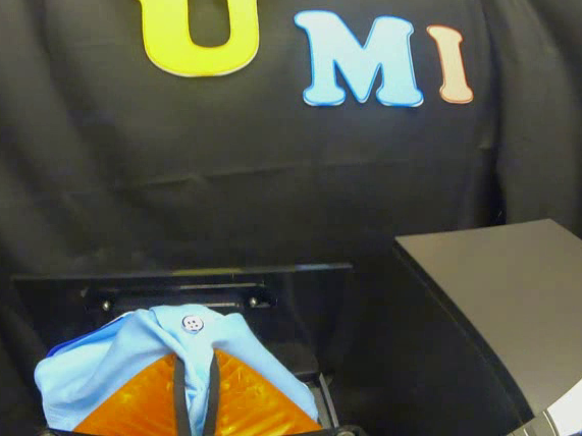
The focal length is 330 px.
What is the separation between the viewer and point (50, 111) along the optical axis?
0.541m

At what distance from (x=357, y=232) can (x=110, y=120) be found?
0.760 meters

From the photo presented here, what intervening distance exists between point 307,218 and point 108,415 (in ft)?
2.834

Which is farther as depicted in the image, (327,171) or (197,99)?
(327,171)

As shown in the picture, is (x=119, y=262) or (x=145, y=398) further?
(x=119, y=262)

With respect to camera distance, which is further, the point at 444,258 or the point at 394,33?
the point at 394,33

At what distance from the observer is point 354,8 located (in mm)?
755

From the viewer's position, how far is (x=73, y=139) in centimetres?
60.3

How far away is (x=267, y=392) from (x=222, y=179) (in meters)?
0.750

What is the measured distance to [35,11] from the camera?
41.3 centimetres

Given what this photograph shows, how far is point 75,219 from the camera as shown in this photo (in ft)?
2.160

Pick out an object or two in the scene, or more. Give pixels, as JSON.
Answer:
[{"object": "light blue shirt", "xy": [156, 346]}, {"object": "washer", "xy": [523, 322]}]

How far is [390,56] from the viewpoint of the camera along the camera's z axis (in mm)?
831

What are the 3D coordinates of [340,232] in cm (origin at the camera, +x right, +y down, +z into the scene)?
(14.9, 4.9, 98.0)

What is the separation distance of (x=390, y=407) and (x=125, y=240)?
711 mm

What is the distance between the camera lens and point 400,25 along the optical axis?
0.808 meters

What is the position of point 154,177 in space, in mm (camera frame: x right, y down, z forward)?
(-321, -111, 739)

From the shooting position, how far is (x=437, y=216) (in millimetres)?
1083
